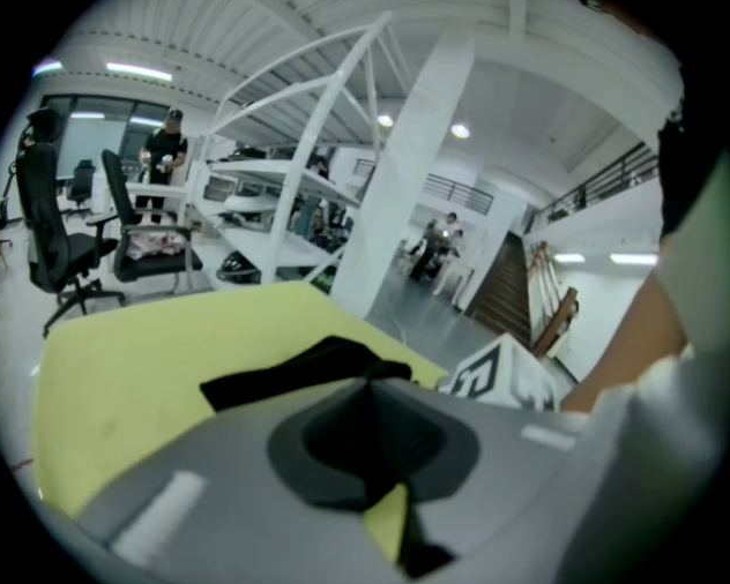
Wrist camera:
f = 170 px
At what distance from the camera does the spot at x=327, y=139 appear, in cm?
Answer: I'd say 106.7 centimeters.
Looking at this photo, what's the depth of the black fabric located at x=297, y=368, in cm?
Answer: Looks like 21.2 centimeters.
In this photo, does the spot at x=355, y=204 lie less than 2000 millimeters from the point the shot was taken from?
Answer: Yes.
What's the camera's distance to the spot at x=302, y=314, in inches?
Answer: Looks like 15.5 inches.
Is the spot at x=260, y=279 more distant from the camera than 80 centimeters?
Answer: Yes.
